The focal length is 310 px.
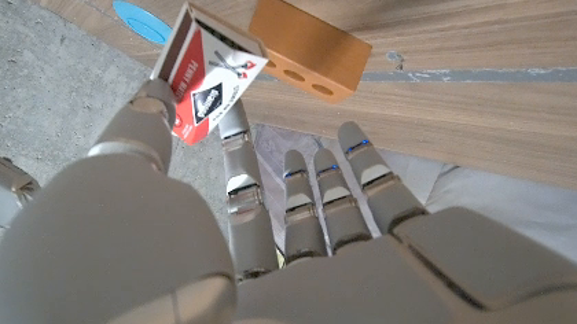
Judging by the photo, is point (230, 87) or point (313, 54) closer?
point (230, 87)

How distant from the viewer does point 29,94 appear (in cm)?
59.2

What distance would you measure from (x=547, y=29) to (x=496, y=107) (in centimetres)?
10.8

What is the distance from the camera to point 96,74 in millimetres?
673

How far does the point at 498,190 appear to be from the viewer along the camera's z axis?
451 millimetres

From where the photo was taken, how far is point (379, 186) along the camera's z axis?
12.4 centimetres

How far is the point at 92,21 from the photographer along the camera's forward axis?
537mm

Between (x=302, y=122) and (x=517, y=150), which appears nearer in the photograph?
(x=517, y=150)

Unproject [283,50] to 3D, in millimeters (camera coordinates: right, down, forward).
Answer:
(-5, -83, 256)

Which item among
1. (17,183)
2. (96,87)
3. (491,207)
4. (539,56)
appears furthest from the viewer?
(96,87)

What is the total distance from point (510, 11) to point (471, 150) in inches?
10.11

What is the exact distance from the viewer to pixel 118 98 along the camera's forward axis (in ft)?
2.322

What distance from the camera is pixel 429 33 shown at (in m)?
0.227

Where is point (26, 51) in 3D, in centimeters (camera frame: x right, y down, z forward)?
(-53.4, -20.7, 58.4)

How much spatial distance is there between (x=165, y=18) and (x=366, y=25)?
26.9cm

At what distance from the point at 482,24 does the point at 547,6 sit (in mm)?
31

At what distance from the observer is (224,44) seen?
0.106 meters
